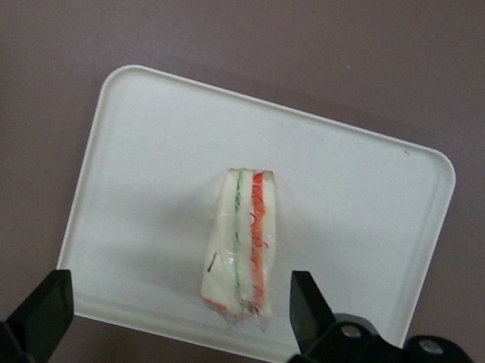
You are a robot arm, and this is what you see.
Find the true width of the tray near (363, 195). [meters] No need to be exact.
~0.27 meters

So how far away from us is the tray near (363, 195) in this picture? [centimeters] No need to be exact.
~39 centimeters

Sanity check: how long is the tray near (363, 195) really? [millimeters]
~382 millimeters

